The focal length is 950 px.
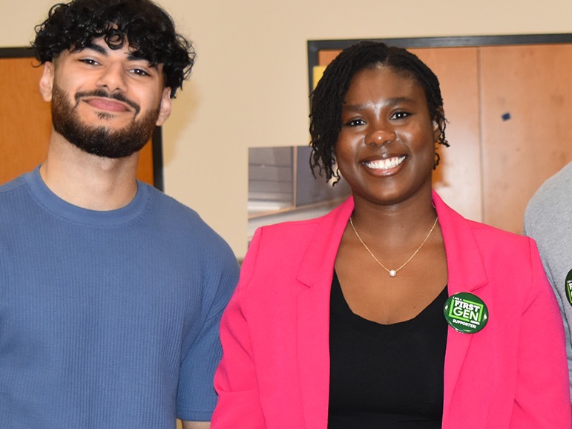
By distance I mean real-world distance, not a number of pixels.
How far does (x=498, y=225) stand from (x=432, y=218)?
380cm

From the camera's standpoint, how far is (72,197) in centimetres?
185

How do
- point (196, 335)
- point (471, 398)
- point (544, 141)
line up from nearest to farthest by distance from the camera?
point (471, 398), point (196, 335), point (544, 141)

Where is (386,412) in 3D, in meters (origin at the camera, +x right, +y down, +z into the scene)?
(0.17, 0.35, 1.67)

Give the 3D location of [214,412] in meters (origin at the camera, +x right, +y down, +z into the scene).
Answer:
(-0.13, 0.37, 1.85)

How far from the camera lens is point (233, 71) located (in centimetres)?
592

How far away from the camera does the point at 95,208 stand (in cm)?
185

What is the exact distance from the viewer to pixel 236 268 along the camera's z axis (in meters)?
2.02

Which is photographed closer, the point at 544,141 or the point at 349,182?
the point at 349,182

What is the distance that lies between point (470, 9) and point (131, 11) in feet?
13.3

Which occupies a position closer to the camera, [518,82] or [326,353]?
[326,353]

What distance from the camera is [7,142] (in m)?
6.14

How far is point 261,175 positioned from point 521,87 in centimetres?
161

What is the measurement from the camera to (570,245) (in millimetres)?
1747

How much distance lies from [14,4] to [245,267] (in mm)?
4781

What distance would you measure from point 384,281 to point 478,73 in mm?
4051

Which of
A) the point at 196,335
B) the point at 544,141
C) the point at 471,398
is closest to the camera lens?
the point at 471,398

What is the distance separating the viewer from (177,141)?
19.7ft

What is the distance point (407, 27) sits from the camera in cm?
570

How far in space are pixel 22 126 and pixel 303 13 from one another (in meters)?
1.81

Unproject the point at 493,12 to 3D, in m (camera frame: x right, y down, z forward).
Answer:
(1.23, -1.21, 5.61)

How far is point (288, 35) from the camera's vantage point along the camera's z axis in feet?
19.2
